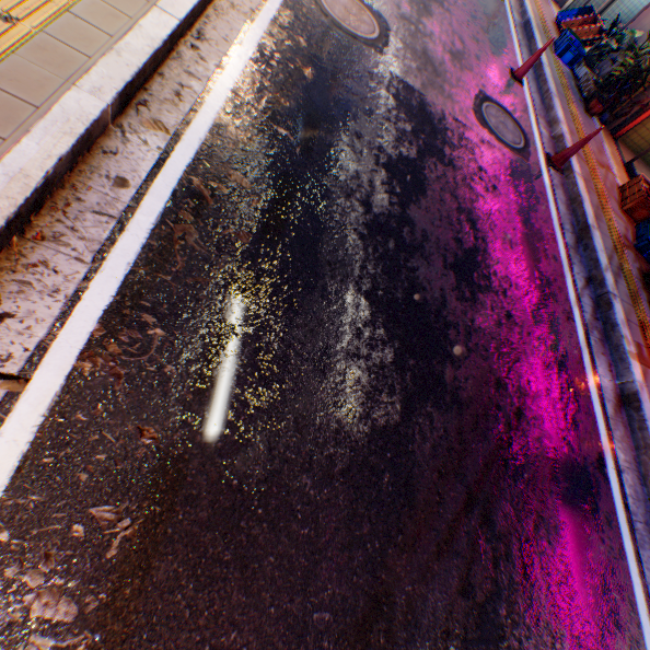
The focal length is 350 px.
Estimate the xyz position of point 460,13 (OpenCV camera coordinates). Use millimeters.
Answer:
(2988, -6900, 7879)

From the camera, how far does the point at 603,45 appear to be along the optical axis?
28.9ft

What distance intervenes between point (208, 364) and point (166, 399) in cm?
33

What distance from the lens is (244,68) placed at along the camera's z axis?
365 cm

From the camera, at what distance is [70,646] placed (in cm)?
152

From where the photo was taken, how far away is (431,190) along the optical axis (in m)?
4.43

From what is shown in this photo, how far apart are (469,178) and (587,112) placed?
20.9 ft

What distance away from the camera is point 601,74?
32.0 feet

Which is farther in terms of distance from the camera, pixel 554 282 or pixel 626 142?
pixel 626 142

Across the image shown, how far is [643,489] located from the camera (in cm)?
401

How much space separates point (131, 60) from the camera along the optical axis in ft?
8.88

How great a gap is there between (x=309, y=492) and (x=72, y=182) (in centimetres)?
260

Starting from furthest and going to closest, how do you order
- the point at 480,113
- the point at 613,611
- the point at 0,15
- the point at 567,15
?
the point at 567,15 > the point at 480,113 > the point at 613,611 > the point at 0,15

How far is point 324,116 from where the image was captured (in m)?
3.98

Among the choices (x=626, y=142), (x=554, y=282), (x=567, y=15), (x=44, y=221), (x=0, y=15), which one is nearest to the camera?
(x=44, y=221)

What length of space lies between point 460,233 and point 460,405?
2213 mm

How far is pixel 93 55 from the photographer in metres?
2.56

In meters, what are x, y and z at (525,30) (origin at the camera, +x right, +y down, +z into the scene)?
(5.53, -8.14, 9.85)

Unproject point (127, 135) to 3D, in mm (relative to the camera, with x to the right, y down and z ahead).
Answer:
(-1520, -1456, 2656)

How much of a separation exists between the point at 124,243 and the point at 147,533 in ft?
5.84

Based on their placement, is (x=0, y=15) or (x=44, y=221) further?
(x=0, y=15)

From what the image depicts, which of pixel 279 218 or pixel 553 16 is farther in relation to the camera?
pixel 553 16

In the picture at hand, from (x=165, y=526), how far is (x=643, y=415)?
526 cm
